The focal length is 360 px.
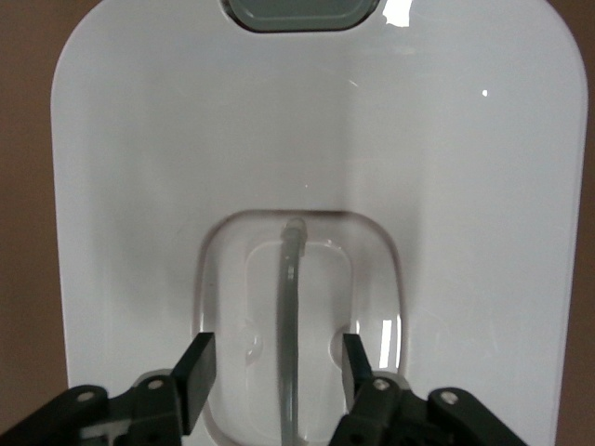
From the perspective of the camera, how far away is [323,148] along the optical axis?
149 millimetres

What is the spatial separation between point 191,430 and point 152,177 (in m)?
0.102

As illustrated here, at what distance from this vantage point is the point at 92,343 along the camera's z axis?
0.566ft

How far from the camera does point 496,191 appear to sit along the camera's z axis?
0.145 metres

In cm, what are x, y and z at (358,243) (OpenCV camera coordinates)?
(2.5, 0.7, 15.5)

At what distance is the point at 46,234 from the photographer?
171 millimetres

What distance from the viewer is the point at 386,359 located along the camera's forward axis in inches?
6.41

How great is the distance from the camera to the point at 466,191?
146mm

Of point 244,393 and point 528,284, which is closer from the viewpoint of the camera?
point 528,284

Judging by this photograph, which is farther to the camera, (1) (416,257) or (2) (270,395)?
(2) (270,395)

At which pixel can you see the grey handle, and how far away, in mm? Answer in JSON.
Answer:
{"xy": [290, 308], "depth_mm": 164}

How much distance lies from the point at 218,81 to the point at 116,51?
4.5 centimetres

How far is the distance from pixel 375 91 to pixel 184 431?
145 millimetres

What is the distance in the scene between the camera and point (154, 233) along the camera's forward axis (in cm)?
16.3

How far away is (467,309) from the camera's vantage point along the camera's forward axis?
0.154 m

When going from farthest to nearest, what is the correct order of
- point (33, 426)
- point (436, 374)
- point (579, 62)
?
point (436, 374)
point (579, 62)
point (33, 426)

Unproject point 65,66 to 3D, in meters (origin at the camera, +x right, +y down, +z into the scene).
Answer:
(-0.100, -0.068, 0.152)
